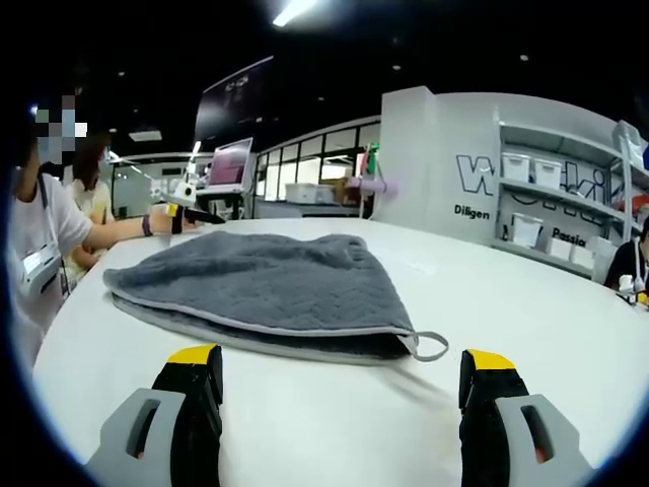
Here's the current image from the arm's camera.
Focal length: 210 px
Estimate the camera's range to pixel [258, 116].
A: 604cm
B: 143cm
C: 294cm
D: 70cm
D
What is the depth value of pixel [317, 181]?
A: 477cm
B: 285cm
A
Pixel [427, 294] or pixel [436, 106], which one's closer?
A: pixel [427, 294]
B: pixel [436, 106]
A
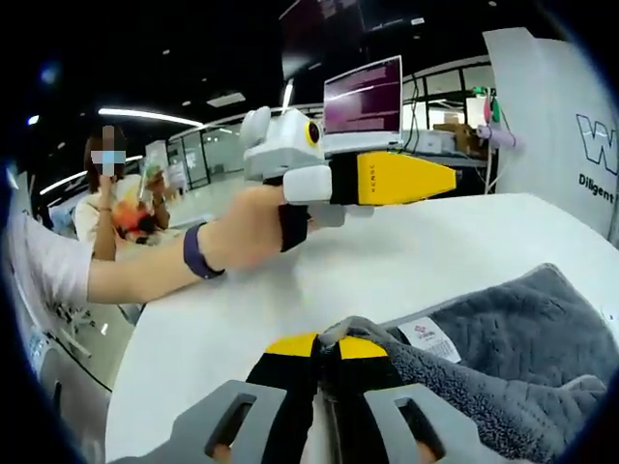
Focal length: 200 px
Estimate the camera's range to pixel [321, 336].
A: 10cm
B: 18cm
A
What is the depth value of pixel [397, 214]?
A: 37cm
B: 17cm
A
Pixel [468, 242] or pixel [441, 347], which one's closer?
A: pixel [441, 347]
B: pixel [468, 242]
A
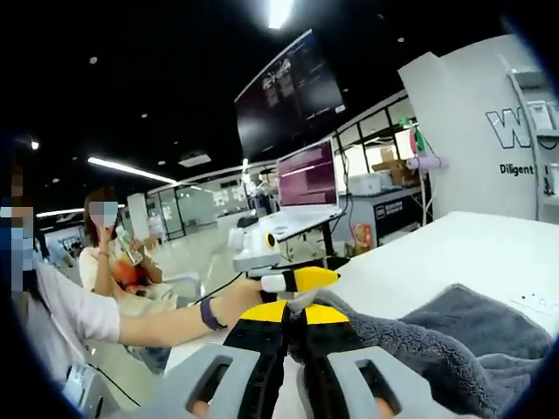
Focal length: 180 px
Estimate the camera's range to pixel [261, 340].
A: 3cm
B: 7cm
B
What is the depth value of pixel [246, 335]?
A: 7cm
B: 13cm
A
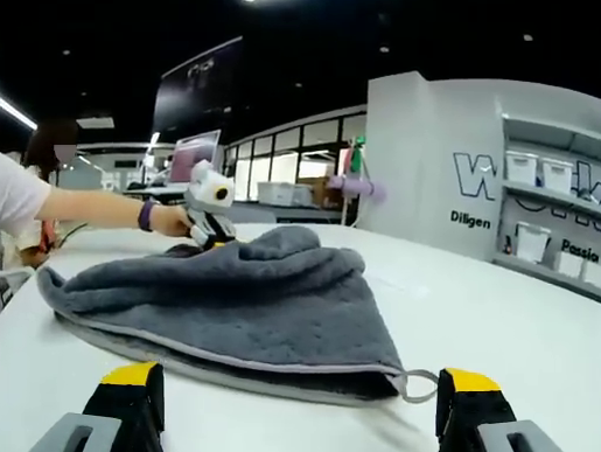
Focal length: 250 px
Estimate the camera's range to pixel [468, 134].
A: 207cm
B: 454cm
A
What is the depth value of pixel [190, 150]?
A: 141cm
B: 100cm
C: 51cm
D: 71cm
B
